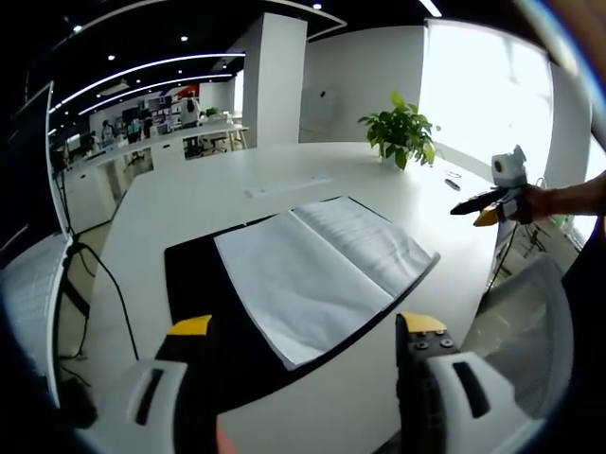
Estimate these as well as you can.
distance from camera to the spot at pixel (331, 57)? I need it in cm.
252.6

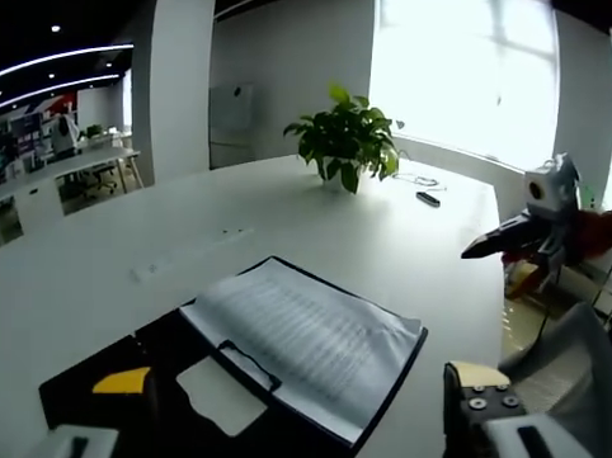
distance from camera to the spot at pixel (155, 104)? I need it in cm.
217.5

